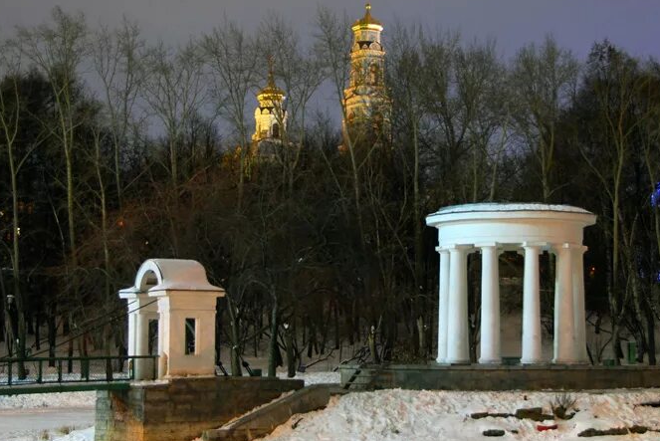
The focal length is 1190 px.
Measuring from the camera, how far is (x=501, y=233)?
93.9 ft

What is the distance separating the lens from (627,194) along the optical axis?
4524 cm

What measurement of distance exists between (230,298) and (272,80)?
11250 millimetres

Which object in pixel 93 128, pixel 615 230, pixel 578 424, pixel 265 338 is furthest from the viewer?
pixel 265 338

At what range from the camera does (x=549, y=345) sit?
5106 centimetres

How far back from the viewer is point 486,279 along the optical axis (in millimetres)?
28984

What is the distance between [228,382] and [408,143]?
1922cm

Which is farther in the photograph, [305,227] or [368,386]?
[305,227]

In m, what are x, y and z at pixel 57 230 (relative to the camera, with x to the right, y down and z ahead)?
(-11.53, 0.42, 50.61)

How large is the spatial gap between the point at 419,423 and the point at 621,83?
20.5 metres

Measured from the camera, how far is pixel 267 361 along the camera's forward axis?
4823 cm

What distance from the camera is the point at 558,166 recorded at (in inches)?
1773

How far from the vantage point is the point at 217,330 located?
131 ft

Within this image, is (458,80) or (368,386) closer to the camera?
(368,386)

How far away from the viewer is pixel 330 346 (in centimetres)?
5467

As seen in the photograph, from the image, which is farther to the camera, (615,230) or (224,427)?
(615,230)

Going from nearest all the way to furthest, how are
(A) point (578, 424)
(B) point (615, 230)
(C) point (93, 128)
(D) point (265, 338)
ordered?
(A) point (578, 424) < (B) point (615, 230) < (C) point (93, 128) < (D) point (265, 338)

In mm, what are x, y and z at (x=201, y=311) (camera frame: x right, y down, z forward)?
(-2902, 2049, 26957)

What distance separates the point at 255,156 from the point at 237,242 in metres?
8.58

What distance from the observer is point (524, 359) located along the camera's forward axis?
28932 millimetres

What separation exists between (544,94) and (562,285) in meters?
14.5

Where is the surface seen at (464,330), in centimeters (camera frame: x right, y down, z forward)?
(331, 272, 2924)

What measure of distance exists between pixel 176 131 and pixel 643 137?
17.1 metres
